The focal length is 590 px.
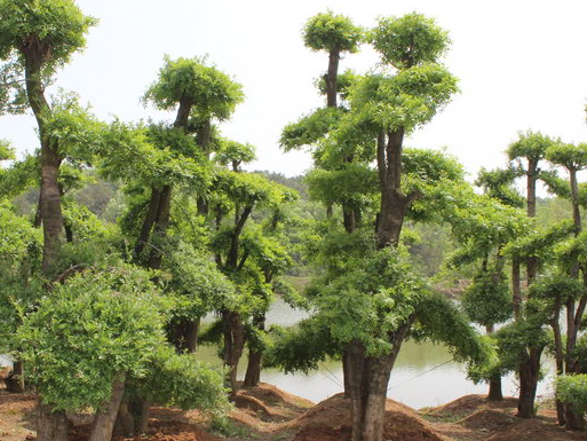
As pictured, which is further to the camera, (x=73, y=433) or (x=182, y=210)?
(x=182, y=210)

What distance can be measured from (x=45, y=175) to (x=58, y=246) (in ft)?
3.90

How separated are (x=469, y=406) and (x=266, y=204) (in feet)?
36.7

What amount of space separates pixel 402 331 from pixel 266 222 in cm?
1036

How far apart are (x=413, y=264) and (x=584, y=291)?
21.6ft

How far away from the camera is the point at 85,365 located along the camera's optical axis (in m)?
7.33

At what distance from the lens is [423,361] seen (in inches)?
1315

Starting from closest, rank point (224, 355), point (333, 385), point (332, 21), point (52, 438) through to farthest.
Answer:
point (52, 438) → point (332, 21) → point (224, 355) → point (333, 385)

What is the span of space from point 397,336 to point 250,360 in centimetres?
1079

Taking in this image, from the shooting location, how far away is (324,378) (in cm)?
2988

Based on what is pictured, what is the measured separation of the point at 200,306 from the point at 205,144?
4597 mm

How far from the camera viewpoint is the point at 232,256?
18.8m

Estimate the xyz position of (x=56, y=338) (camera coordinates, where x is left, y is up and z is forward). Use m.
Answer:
(3.12, -1.56, 7.57)

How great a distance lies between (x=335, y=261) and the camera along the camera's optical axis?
597 inches

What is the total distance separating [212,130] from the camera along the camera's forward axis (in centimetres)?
1610

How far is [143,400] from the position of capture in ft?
39.8

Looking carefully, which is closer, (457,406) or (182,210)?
(182,210)

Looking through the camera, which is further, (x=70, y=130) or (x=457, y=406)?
(x=457, y=406)

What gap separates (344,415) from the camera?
14707 millimetres

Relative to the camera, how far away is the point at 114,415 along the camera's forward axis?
8.74 m

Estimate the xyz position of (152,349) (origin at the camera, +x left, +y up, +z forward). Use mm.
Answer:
(1927, -1771, 7962)

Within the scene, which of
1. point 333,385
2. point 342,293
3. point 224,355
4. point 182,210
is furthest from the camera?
point 333,385

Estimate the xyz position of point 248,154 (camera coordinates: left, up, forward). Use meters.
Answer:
(1.48, 2.19, 19.48)
